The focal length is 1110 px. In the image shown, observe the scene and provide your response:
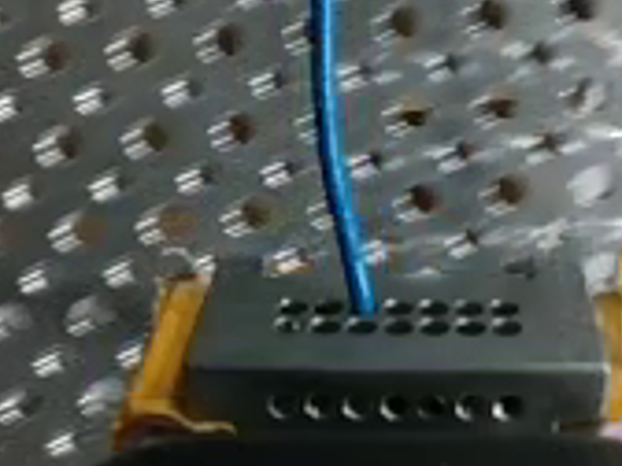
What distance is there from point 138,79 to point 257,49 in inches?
1.14

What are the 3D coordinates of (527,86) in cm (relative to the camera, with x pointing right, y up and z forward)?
(5.1, 3.4, 25.9)

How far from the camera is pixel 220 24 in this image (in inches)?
10.43

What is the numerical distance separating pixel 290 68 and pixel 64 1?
54mm

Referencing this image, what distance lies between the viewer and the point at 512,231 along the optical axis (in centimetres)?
26.5

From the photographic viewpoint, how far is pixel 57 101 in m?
0.27

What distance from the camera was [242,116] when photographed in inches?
10.59

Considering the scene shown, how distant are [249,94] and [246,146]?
0.040 feet

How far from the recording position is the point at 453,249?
26.7 centimetres

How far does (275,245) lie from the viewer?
0.891ft

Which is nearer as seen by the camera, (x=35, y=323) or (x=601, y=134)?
(x=601, y=134)

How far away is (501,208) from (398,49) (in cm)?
4.5

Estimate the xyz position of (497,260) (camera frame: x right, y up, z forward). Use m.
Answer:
(0.045, -0.007, 0.267)

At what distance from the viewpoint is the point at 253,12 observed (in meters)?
0.26

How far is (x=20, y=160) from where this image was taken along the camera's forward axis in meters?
0.28

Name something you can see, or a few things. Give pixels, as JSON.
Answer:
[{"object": "blue cable", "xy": [327, 38]}, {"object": "black connector", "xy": [390, 345]}]
